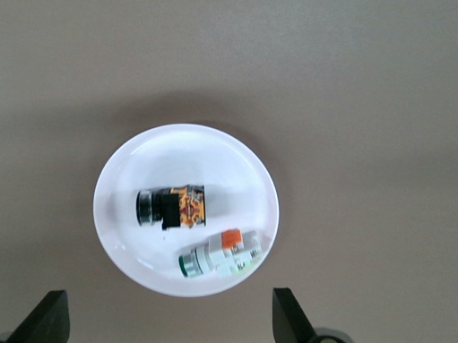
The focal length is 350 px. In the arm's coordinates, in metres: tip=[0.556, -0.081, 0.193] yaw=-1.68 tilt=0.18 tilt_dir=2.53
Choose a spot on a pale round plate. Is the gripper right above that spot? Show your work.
Pale round plate: at (176, 154)
Spot straight below the gripper: (196, 176)
Gap right in the image ≈ -0.020 m
Gap up in the image ≈ 0.023 m
Image right, in the arm's axes = (cos(yaw), sin(yaw)) = (cos(-1.68), sin(-1.68)) = (-0.109, -0.994)
Image up, in the arm's axes = (-sin(yaw), cos(yaw)) = (0.994, -0.109)
Move = gap right · image right + gap up · image up = -0.020 · (-0.109, -0.994) + 0.023 · (0.994, -0.109) = (0.025, 0.017) m
Goal = tip + move = (0.556, -0.081) + (0.025, 0.017) = (0.581, -0.064) m
Distance to move = √(0.025² + 0.017²) = 0.030 m
Lined up (within 0.02 m)? 0.030 ≥ 0.02, so no
